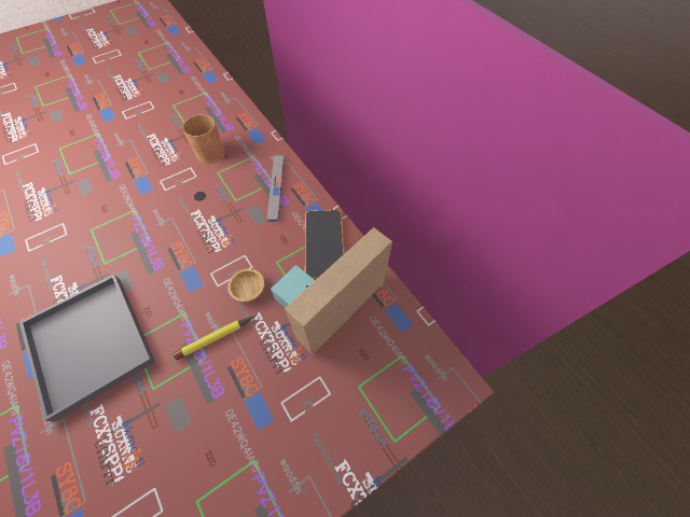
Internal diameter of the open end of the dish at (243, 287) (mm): 52 millimeters
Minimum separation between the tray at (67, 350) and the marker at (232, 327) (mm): 30 millimeters
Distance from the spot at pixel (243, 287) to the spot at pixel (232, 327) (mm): 76 millimeters
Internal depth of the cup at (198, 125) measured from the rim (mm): 73 millimeters
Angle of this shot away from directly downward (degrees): 30 deg
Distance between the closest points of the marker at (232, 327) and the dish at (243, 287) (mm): 24 millimeters
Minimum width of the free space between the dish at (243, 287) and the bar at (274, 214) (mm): 112 millimeters
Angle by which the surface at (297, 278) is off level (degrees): 0 deg
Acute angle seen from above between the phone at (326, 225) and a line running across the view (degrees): 87 deg
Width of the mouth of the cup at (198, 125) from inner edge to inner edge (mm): 60 millimeters
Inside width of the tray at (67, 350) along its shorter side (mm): 140 millimeters
